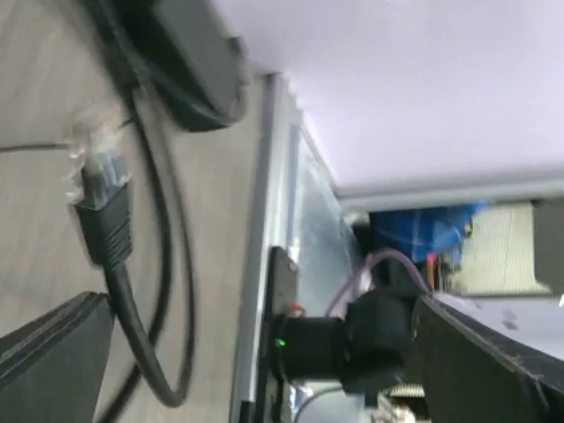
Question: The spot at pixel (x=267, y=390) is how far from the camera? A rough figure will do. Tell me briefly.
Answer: Along the camera's viewing axis, the spot at pixel (x=267, y=390) is 0.46 meters out.

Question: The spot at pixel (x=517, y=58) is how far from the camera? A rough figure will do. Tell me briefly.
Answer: Along the camera's viewing axis, the spot at pixel (x=517, y=58) is 0.56 meters out.

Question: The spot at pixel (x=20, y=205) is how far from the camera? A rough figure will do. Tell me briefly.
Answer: Along the camera's viewing axis, the spot at pixel (x=20, y=205) is 0.23 meters out.

